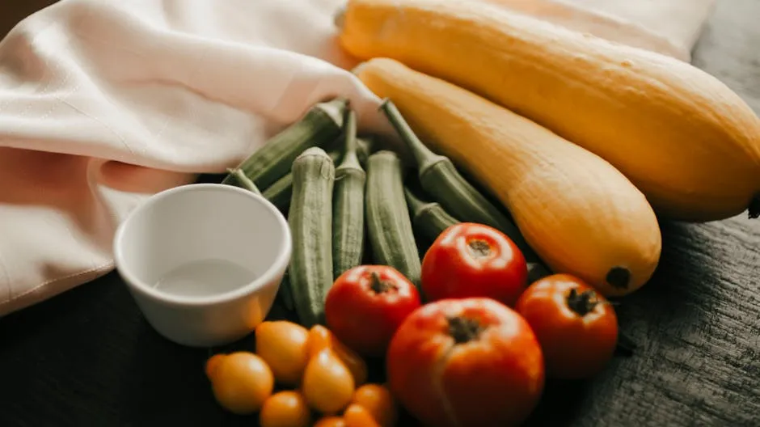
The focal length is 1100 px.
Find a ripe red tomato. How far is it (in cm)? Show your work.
Location: (570, 325)
Opposite edges: (541, 279), (599, 370)
Size in pixels = sqrt((599 - 541)^2 + (370 - 279)^2) = 108 px
Physical size: about 5.1 cm
Distance from the camera = focal length * physical size / size in pixels = 1100 * 5.1 / 108 = 51.9 cm
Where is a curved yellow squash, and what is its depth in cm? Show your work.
Location: (532, 179)
Opposite edges: (369, 61), (653, 269)
Size in pixels = sqrt((653 - 369)^2 + (269 - 61)^2) = 352 px
Physical size: about 18.6 cm
Distance from the camera = focal length * physical size / size in pixels = 1100 * 18.6 / 352 = 58.1 cm
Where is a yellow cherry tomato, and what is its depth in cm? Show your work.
Location: (241, 382)
Opposite edges: (214, 361), (263, 400)
Size in pixels = sqrt((263 - 214)^2 + (400 - 361)^2) = 63 px
Physical size: about 2.9 cm
Distance from the camera = focal length * physical size / size in pixels = 1100 * 2.9 / 63 = 50.6 cm
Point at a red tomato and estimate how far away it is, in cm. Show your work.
Location: (474, 265)
Opposite edges: (422, 262), (527, 268)
Size in pixels = sqrt((527 - 422)^2 + (268 - 262)^2) = 105 px
Physical size: about 5.1 cm
Distance from the camera = focal length * physical size / size in pixels = 1100 * 5.1 / 105 = 53.4 cm
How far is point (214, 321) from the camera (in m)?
0.515
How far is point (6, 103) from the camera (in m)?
0.589
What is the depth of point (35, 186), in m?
0.584
